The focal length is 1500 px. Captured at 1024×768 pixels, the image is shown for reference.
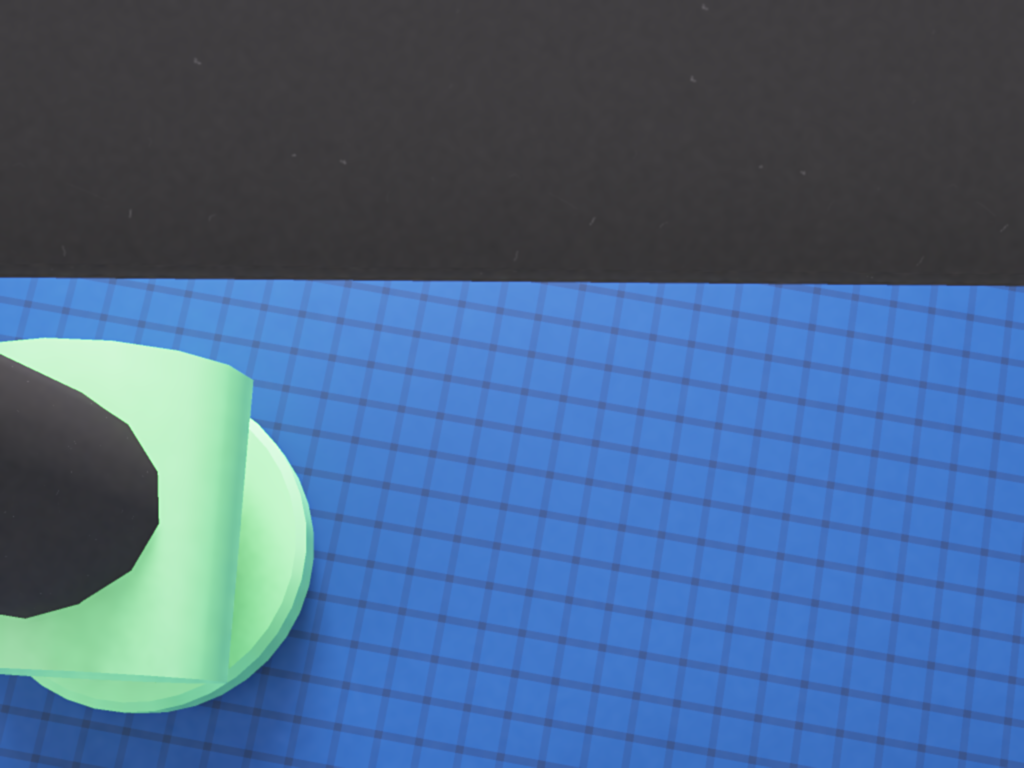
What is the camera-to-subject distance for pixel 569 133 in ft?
0.54

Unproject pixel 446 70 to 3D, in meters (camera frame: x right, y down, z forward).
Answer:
(-0.007, -0.033, 0.157)

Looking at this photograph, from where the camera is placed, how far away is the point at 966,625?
673 millimetres

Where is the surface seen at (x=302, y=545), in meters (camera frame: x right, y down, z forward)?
(-0.091, 0.070, 0.646)

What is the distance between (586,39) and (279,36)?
0.105 ft

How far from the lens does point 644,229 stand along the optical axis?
0.18 m

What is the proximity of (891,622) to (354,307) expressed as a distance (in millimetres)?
286

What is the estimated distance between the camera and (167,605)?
0.54 m

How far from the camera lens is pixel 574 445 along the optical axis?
2.266ft

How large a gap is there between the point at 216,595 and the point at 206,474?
0.04 meters

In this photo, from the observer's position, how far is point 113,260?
173mm

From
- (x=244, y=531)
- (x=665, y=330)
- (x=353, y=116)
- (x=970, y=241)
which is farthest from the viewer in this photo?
(x=665, y=330)

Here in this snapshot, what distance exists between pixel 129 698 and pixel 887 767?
0.33 metres

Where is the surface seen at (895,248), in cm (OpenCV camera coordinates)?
(4.8, -1.7, 18.7)

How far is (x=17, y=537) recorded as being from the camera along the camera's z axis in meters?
0.46

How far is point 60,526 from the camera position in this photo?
0.48 metres

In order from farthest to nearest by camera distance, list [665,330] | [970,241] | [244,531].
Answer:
1. [665,330]
2. [244,531]
3. [970,241]

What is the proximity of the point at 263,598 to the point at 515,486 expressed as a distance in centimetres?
12.6

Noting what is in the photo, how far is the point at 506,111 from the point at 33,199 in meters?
0.05

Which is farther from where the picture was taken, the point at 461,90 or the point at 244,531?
the point at 244,531

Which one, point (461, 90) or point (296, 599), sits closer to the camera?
point (461, 90)

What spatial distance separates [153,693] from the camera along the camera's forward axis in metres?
0.63

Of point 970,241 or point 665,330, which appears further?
point 665,330
